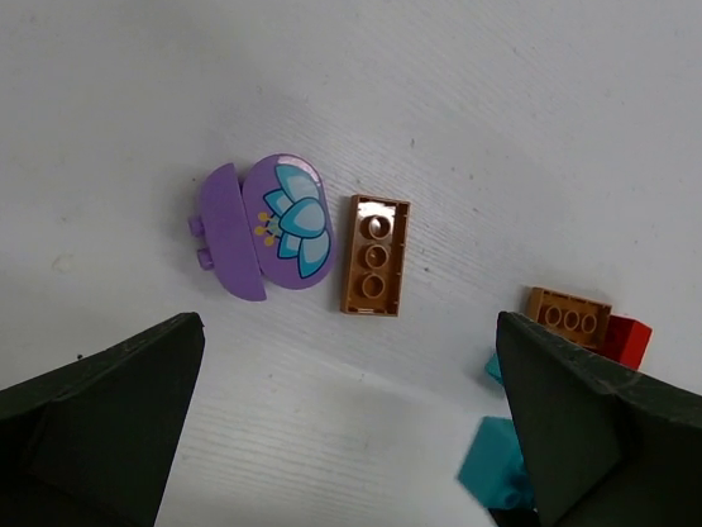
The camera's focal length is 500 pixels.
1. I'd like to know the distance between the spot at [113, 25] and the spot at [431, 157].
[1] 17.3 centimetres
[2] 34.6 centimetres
1
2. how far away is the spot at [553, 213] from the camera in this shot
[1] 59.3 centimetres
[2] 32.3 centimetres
2
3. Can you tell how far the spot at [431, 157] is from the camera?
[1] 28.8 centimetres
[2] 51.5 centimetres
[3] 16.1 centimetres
1
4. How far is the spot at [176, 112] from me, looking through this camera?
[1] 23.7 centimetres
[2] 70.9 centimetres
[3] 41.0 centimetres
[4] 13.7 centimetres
1
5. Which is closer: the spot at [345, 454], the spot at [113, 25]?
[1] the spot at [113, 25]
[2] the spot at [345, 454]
1
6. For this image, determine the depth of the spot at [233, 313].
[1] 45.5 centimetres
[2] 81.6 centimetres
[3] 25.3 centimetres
3
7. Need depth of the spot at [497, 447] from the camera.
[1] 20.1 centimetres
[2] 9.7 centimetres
1
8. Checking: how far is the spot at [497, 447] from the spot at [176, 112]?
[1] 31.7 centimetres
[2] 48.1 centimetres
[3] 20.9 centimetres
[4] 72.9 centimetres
3
